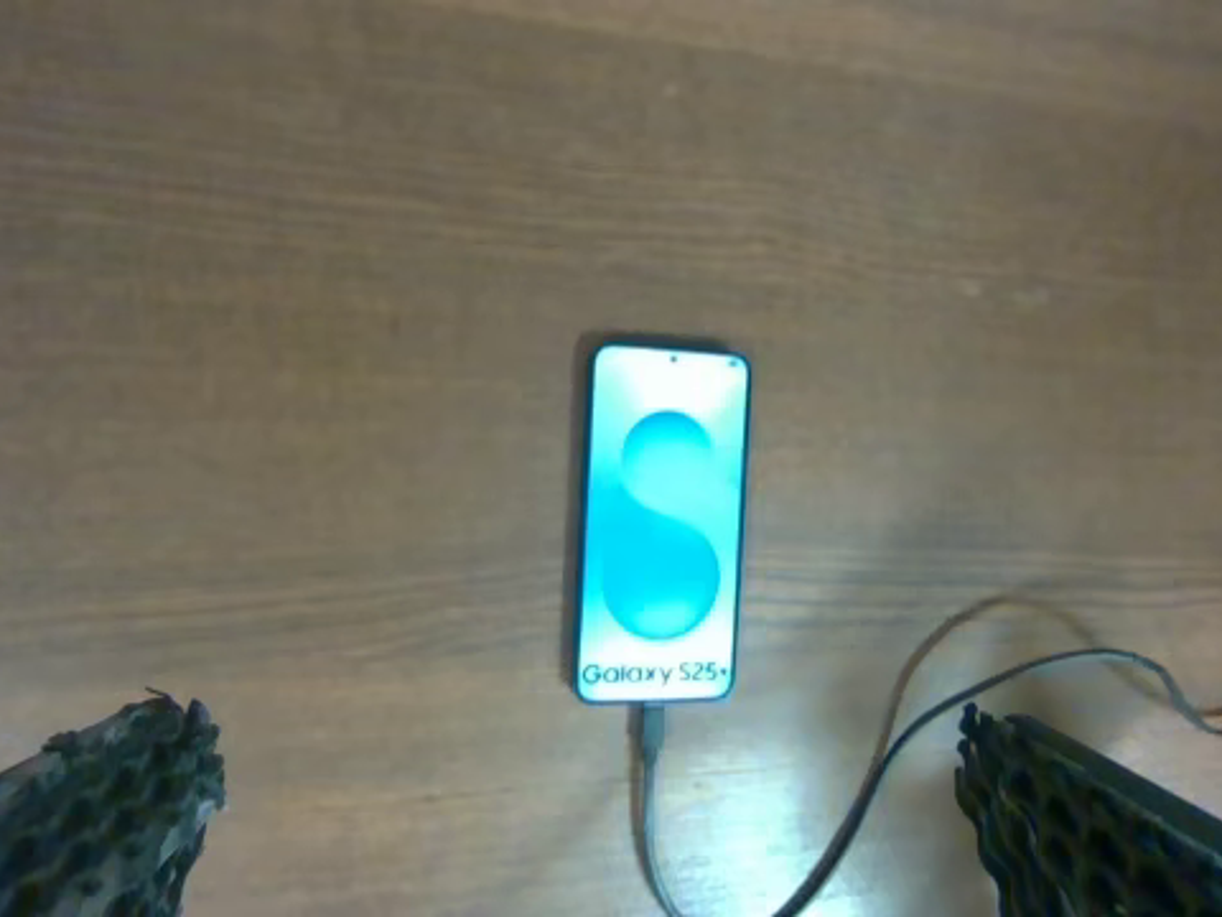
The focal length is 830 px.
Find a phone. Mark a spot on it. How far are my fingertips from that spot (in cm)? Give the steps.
Where the fingertips would meet: pixel (596, 752), depth: about 9.5 cm
Phone: pixel (668, 416), depth: about 36.9 cm
Ahead = object depth - fingertip depth = 36.9 - 9.5 = 27.4 cm
Right of the fingertips: about 2.9 cm
Down from the fingertips: about -5.3 cm
Straight-line distance = sqrt(ahead^2 + right^2 + down^2) = sqrt(27.4^2 + 2.9^2 + (-5.3)^2) = 28.1 cm
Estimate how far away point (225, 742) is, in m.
0.33
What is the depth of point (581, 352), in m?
0.37
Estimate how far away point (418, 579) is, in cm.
35.0
